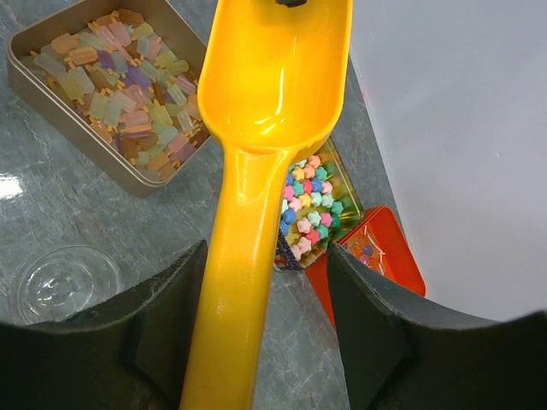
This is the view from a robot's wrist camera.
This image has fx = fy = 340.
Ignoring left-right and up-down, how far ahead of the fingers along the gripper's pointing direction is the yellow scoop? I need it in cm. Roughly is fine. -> ~6 cm
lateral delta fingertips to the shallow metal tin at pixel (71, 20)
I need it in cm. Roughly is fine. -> 21 cm to the left
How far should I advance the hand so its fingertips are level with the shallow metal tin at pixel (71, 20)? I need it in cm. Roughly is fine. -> ~29 cm
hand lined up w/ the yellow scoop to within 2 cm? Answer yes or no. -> no
